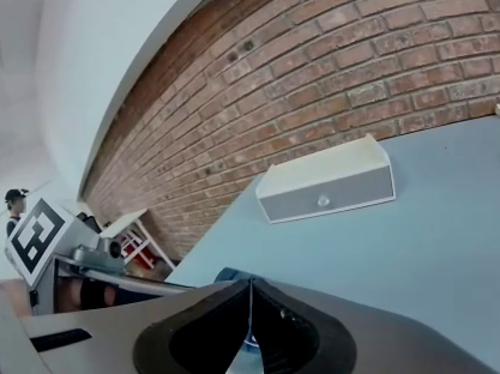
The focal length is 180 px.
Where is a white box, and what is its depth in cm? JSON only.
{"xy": [350, 175], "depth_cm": 26.3}
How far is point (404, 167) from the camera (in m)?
0.307
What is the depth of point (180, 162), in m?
0.931
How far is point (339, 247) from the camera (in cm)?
24.0
